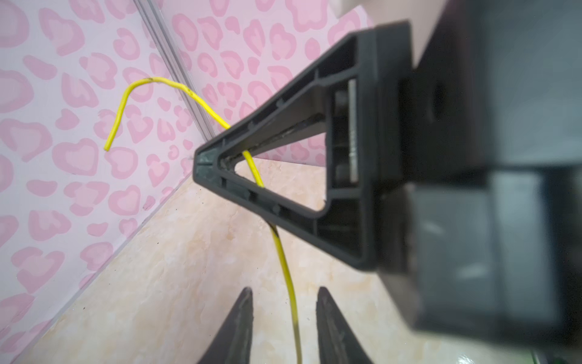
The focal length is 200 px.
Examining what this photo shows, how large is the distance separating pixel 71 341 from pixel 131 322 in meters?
0.11

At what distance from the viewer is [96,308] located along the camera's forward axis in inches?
15.21

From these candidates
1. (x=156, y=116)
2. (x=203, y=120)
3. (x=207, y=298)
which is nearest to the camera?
(x=207, y=298)

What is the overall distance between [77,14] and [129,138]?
22.6 cm

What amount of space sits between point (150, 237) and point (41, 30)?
0.40 meters

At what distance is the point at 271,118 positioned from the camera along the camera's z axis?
0.07 m

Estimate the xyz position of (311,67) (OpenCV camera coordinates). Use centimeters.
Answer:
(0.9, -3.5, 6.7)

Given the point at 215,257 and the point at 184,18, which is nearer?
the point at 215,257

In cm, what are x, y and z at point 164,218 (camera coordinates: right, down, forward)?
(-30.0, 8.6, 51.4)

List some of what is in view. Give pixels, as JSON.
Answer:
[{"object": "yellow wire", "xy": [284, 264]}]

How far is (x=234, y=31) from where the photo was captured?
0.45m

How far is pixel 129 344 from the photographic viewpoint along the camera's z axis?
0.33 meters

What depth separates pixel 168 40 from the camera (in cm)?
51.4

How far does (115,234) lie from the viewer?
1.614 feet

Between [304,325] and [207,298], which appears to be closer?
[304,325]

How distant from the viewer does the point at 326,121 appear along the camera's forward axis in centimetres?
7.0

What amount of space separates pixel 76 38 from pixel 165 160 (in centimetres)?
28.3

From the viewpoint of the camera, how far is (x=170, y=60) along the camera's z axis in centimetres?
53.3
